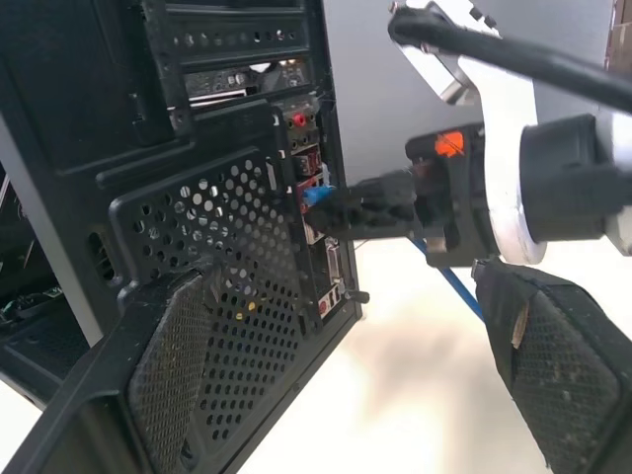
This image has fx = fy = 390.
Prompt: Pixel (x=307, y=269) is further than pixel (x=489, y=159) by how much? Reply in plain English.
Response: Pixel (x=307, y=269) is 118 mm farther back.

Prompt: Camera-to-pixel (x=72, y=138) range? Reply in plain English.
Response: The camera is 141 mm from pixel (x=72, y=138).

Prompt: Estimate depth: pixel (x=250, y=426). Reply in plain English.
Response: It's roughly 226 mm from the lens.

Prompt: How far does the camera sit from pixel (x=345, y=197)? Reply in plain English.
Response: I'd estimate 224 mm.

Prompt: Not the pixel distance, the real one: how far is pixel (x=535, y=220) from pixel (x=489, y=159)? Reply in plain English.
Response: My estimate is 28 mm.

